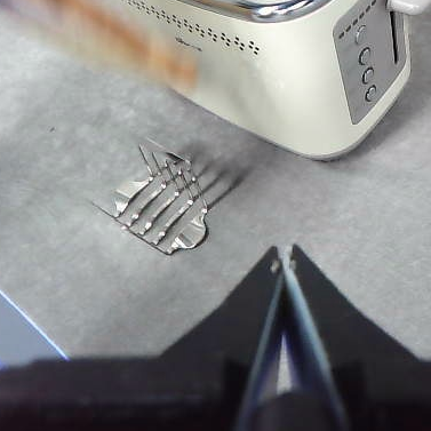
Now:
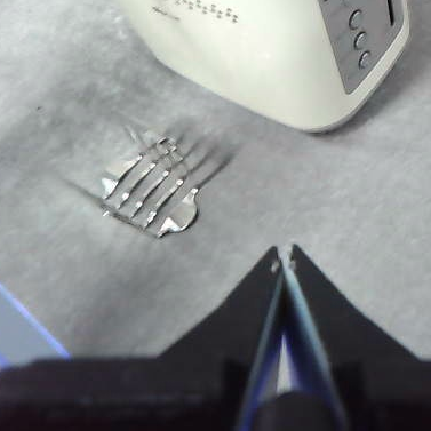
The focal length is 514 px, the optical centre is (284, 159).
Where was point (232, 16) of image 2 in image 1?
[254, 48]
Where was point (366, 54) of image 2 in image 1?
[372, 88]
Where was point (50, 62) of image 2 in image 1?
[65, 86]
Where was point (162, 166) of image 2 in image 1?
[173, 187]
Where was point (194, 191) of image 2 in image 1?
[204, 211]
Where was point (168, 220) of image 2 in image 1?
[178, 238]
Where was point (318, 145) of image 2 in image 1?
[324, 172]
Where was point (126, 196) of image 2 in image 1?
[137, 215]
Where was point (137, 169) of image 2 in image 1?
[148, 190]
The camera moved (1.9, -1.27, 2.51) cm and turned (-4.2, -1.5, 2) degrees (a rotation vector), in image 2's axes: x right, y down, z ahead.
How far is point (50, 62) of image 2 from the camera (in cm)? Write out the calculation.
In image 1: (65, 86)
Lens distortion: small
Corrected for the turn = (65, 86) rotated by (4.2, 1.5, -2) degrees = (75, 56)
Disparity in x = 75 - 50 = 25 px
Pixels from centre = 75 - 284 = -209 px
Depth = (focal length * move right - pixels from centre * move ahead) / disparity = (514 * 1.9 - (-209) * 2.51) / 25 = (976.6 - (-524.59)) / 25 = 1501.19 / 25 = 60.0 cm
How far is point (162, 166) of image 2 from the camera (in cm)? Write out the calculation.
In image 1: (173, 187)
Lens distortion: small
Corrected for the turn = (173, 187) rotated by (4.2, 1.5, -2) degrees = (188, 153)
Disparity in x = 188 - 162 = 26 px
Pixels from centre = 188 - 284 = -96 px
Depth = (focal length * move right - pixels from centre * move ahead) / disparity = (514 * 1.9 - (-96) * 2.51) / 26 = (976.6 - (-240.96)) / 26 = 1217.56 / 26 = 46.8 cm
